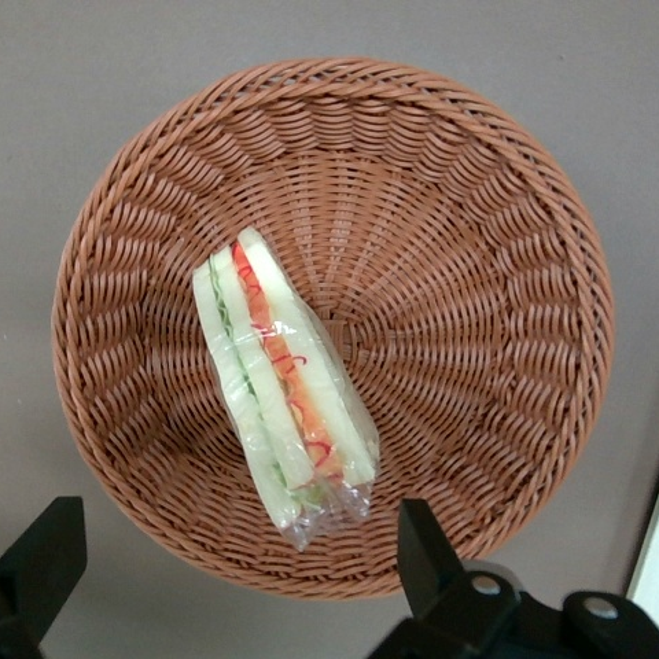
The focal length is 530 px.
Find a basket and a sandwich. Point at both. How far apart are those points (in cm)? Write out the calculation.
Basket: pixel (460, 304), depth: about 31.0 cm
Sandwich: pixel (282, 386), depth: about 23.7 cm
Offset in the image plane: about 11.1 cm
Depth offset = 31.0 - 23.7 = 7.3 cm
Total distance = sqrt(offset in the image plane^2 + depth offset^2) = sqrt(11.1^2 + 7.3^2) = 13.3 cm
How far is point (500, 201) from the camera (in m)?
0.28
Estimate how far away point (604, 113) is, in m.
0.30
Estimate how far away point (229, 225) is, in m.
0.30
